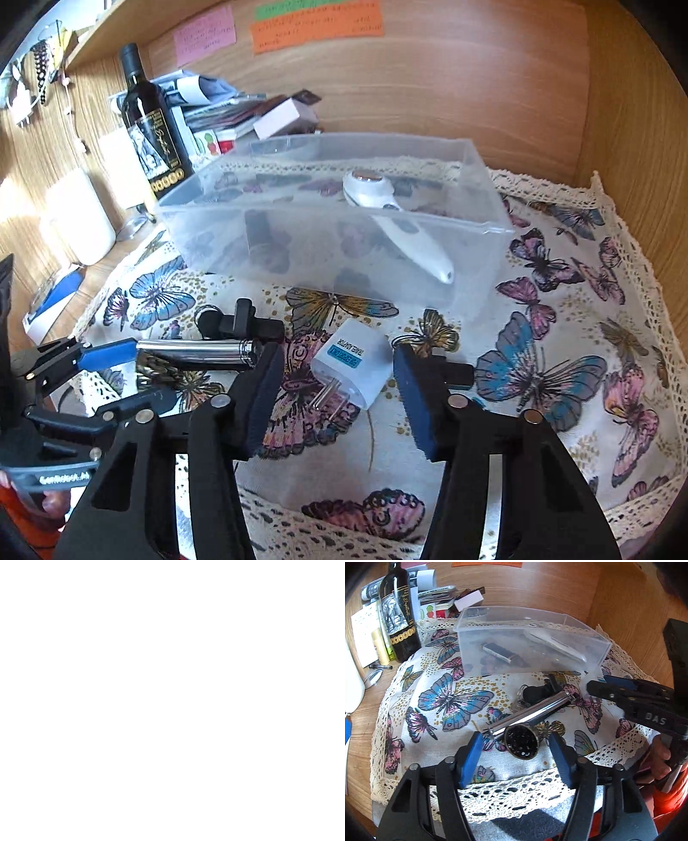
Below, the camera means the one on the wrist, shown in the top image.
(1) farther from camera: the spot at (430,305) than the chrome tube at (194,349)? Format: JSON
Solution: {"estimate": true}
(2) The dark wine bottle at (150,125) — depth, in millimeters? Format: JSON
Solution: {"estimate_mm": 236}
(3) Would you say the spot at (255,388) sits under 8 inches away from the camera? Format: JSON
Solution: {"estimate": true}
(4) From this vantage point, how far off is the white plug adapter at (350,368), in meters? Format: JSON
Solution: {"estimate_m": 0.111}
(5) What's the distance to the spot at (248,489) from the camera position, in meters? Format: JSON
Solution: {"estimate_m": 0.101}
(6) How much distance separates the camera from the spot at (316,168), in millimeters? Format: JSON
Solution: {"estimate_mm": 323}
